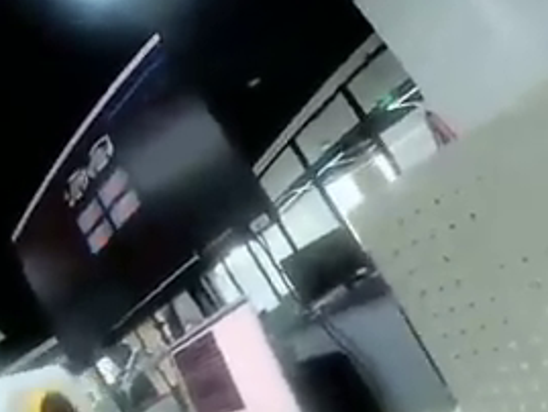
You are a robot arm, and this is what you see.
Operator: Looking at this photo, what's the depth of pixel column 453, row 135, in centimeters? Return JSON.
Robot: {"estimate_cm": 262.8}
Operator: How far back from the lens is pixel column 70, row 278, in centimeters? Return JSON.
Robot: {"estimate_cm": 77.7}
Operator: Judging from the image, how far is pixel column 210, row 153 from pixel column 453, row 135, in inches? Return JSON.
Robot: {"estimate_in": 94.9}
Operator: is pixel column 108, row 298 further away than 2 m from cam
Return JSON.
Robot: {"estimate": false}
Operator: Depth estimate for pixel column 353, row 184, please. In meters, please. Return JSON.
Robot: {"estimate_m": 4.566}
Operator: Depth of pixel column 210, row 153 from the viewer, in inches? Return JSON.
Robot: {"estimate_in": 23.6}
